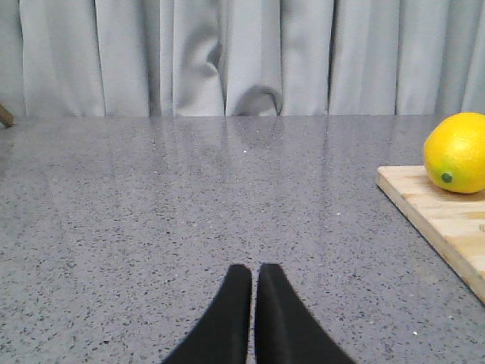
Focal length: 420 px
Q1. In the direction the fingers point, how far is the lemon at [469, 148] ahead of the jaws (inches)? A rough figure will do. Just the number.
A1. 9

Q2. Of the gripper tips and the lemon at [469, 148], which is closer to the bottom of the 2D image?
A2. the gripper tips

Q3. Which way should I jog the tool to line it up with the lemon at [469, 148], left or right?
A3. right

